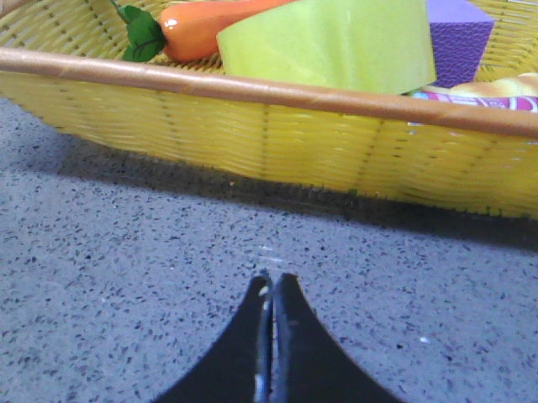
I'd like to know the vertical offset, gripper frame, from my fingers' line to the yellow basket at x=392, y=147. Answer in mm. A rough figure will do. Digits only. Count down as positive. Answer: -28
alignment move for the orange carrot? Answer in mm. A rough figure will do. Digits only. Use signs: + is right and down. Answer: [-58, -80]
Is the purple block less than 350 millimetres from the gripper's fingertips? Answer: yes
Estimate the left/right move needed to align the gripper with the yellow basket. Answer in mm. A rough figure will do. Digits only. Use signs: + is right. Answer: 51
